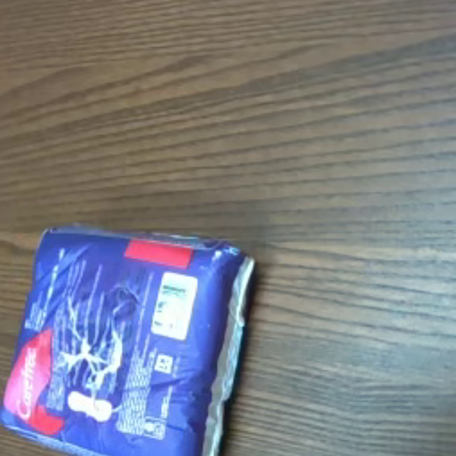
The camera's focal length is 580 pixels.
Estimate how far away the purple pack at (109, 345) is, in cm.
32.9
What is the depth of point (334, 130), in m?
0.34
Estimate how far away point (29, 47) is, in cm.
42.9
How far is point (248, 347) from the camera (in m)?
0.35
